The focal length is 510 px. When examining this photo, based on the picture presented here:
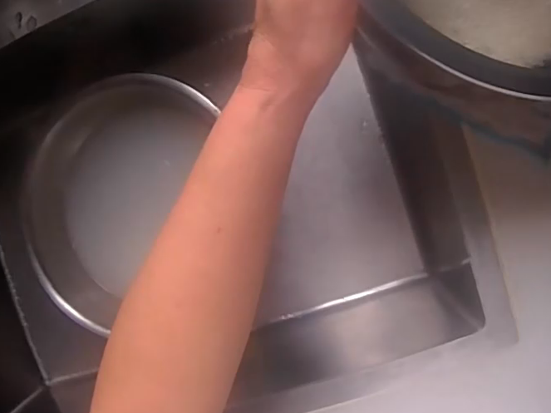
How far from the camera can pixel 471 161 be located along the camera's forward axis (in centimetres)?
36.8

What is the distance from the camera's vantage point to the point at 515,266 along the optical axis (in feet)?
1.209

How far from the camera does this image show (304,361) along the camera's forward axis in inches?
22.99

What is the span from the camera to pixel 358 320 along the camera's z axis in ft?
1.843

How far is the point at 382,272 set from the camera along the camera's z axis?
1.812ft

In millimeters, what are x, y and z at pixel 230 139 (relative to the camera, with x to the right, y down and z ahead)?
(-22, -32, 245)

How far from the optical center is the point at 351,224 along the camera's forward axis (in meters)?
0.560

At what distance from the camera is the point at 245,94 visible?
24.5 centimetres

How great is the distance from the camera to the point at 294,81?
232mm

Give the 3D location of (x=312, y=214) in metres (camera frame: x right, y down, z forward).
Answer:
(0.041, 0.008, 0.570)

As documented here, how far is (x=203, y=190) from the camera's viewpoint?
0.248m

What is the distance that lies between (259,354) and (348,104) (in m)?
0.310

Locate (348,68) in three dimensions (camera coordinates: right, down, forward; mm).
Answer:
(78, -154, 555)
